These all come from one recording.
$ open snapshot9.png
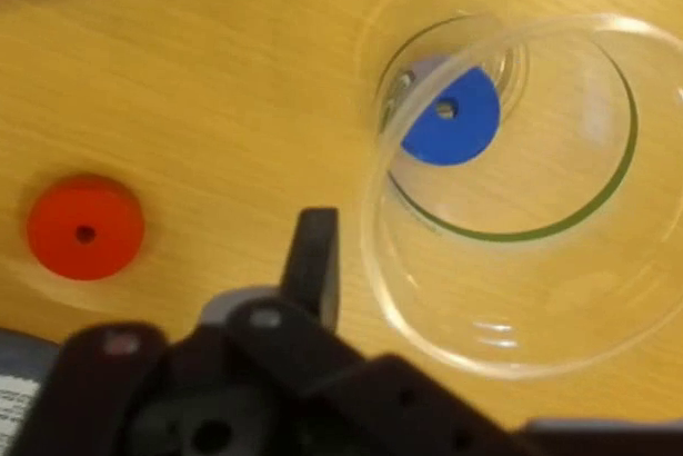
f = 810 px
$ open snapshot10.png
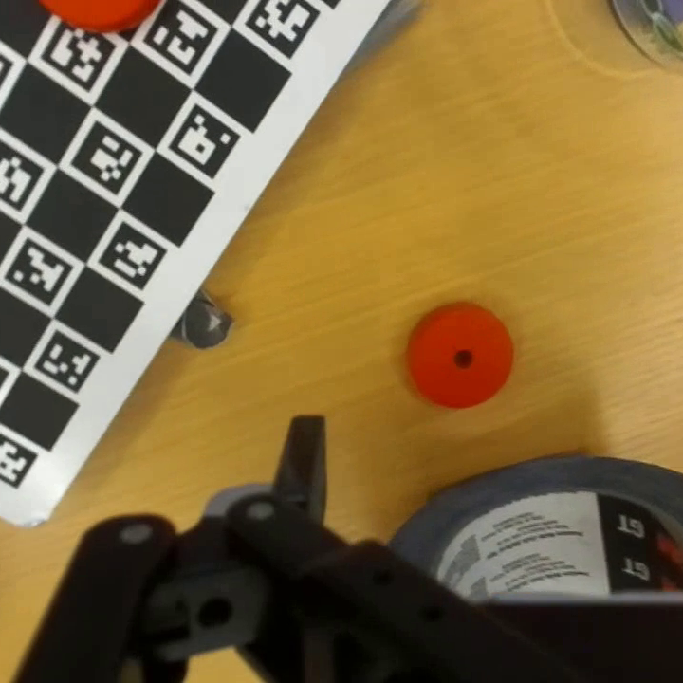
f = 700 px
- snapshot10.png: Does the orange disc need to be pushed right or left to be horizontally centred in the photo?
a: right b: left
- b
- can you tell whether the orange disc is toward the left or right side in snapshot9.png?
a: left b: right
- a
